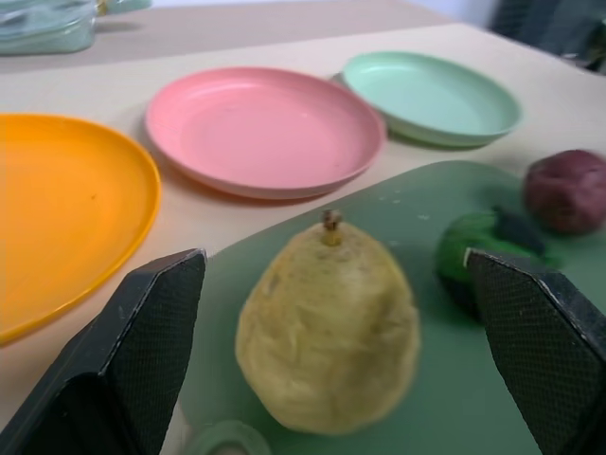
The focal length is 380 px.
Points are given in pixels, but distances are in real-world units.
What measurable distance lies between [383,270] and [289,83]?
11.67 inches

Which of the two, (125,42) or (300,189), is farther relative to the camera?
(125,42)

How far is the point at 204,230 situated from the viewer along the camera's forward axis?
235mm

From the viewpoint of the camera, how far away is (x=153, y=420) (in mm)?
67

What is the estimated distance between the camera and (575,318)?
0.064 metres

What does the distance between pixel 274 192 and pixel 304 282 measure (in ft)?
0.451

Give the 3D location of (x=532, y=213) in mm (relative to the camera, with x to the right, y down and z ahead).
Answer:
(160, -11, 259)

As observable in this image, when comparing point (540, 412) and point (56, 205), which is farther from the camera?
point (56, 205)

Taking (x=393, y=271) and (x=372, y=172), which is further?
(x=372, y=172)

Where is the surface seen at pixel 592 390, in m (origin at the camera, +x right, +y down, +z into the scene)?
(0.046, 0.026, 0.059)

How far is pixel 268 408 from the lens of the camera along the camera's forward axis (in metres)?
0.130

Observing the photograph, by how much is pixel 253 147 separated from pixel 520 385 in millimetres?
266

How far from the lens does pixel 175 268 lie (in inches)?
3.15

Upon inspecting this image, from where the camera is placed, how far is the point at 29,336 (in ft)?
0.565

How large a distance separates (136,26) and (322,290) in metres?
0.525

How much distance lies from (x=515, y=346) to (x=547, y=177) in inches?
8.47

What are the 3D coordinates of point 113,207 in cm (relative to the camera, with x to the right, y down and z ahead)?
(-12.1, -1.4, 23.6)

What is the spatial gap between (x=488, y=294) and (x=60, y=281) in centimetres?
19.9

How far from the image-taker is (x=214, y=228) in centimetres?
23.8

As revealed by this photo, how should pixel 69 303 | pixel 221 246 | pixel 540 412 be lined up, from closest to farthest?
1. pixel 540 412
2. pixel 69 303
3. pixel 221 246

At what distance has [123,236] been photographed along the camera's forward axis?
21.7 cm

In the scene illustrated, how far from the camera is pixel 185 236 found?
9.05 inches

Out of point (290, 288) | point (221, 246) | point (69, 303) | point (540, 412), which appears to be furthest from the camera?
point (221, 246)
